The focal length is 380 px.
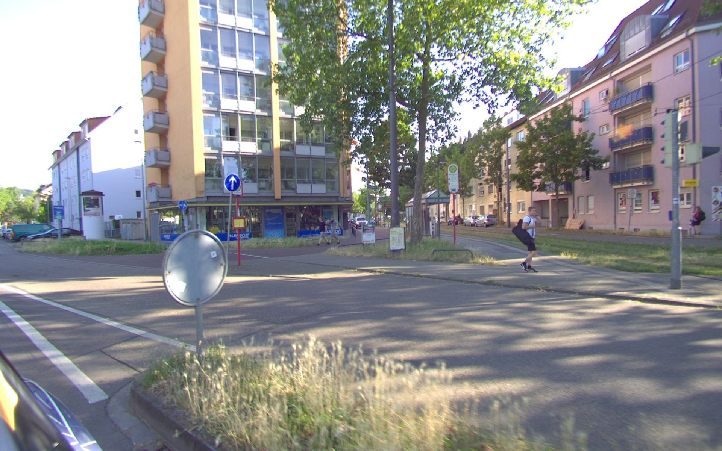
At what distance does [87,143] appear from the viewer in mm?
48431

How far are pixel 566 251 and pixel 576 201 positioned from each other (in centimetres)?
2299

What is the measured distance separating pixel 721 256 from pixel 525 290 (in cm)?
800

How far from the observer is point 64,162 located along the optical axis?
61.7 m

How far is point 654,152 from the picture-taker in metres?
25.6

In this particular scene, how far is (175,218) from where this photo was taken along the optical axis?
2910cm

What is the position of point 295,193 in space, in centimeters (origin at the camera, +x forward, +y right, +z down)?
(2722, -440, -215)

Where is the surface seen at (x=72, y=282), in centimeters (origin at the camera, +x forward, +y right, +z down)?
(1025, -774, 154)

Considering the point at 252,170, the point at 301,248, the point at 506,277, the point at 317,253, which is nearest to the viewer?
the point at 506,277

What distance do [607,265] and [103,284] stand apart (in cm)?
1391

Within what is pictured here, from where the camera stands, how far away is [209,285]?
945 centimetres

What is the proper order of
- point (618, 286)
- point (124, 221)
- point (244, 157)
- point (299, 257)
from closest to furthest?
point (618, 286) → point (299, 257) → point (244, 157) → point (124, 221)

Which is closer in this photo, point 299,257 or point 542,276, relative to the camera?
point 542,276

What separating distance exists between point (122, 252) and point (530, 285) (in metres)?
20.0

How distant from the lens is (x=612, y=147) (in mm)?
28751

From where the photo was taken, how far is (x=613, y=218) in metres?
29.6

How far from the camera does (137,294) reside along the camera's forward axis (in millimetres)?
8160

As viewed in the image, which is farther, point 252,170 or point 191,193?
point 252,170

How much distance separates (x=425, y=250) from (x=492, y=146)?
4254 cm

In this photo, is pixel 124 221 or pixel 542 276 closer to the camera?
pixel 542 276

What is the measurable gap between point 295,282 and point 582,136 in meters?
28.2

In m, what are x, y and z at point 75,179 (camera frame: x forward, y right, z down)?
(54.99, -41.04, -6.40)

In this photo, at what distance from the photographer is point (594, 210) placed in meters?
31.9
